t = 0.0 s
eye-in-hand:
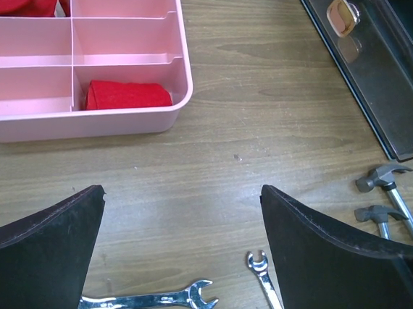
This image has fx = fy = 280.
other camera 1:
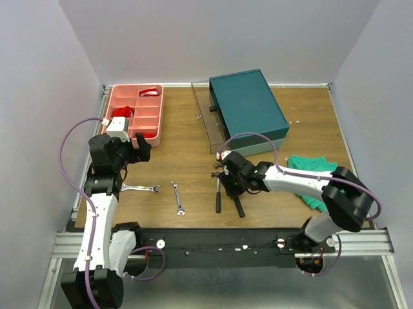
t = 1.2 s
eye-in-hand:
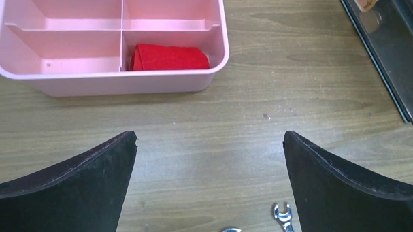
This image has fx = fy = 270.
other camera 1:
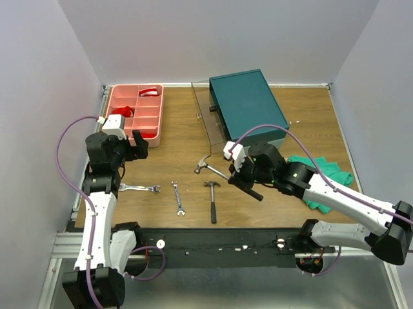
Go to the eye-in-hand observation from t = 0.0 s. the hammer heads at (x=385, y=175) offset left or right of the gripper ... 26.4 centimetres to the right
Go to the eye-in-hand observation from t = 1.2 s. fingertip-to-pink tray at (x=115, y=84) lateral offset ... 10.8 centimetres to the left
